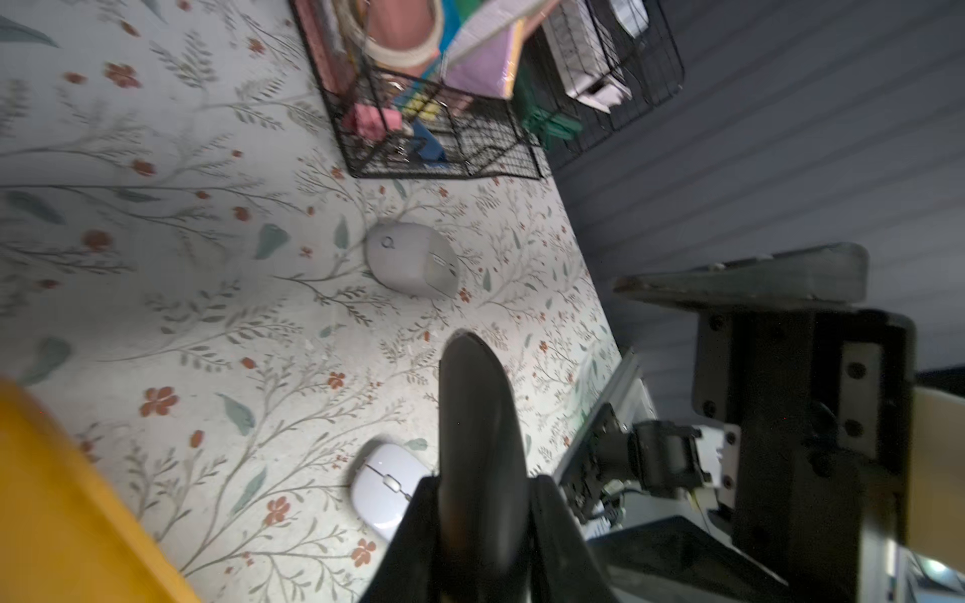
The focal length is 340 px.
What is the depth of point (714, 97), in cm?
57.1
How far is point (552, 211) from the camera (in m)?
0.64
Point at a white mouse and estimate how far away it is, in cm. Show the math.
Position in the image: (410, 254)
Edges: (365, 253), (457, 264)
Apparent size = sqrt((457 - 365)**2 + (264 - 253)**2) = 93 px
Real size ~ 9.4 cm
Depth = focal length * real size / apparent size = 340 * 9.4 / 93 = 34.4 cm
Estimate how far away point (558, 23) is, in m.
0.39
